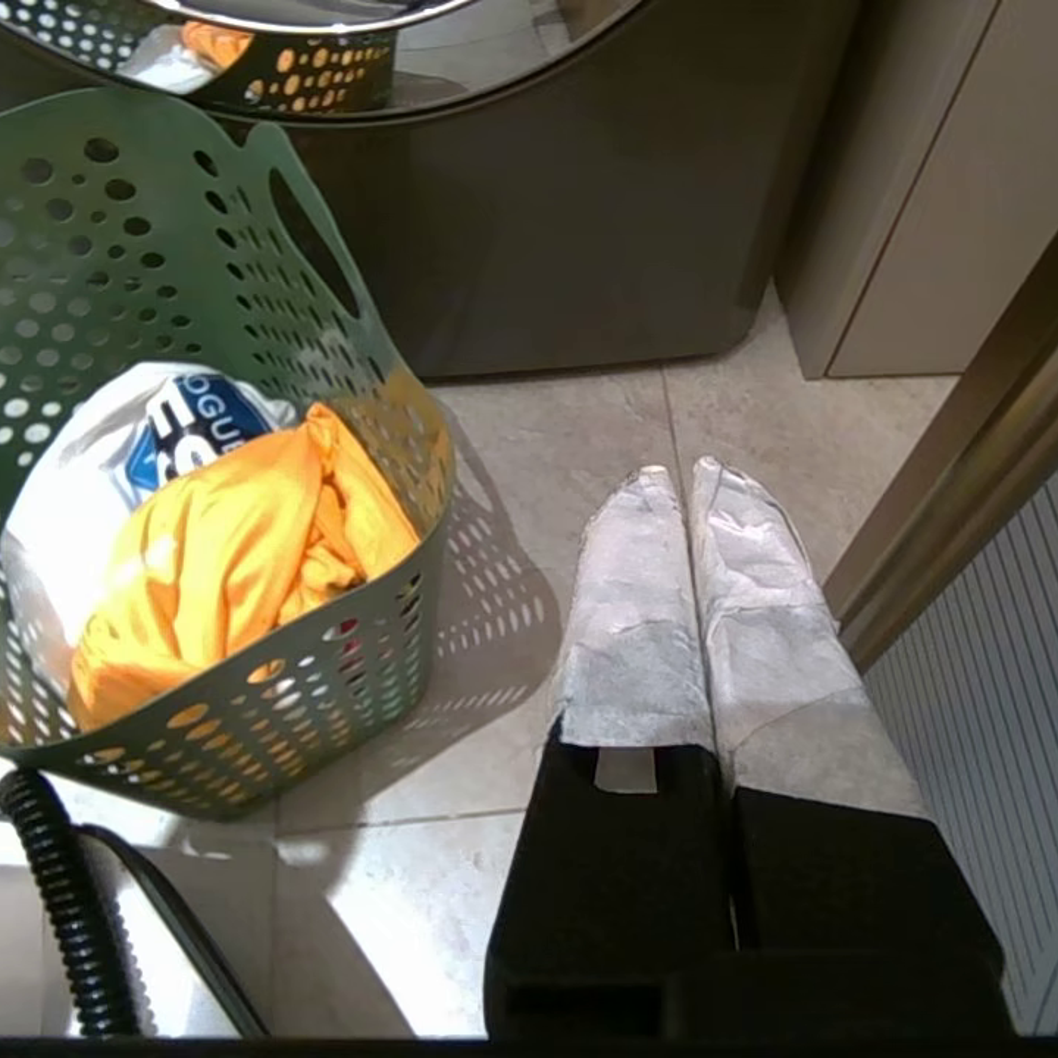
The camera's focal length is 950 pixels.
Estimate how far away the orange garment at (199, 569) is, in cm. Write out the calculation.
True span ≈ 21.6 cm
Edges: (80, 635), (378, 471)
Span in the image = √((378 − 80)² + (635 − 471)²) = 340 px
Depth = focal length × true span / span in the image = 950 × 21.6 / 340 = 60.4 cm
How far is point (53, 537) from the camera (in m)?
0.644
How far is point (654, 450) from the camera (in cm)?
86.8
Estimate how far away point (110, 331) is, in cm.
69.8
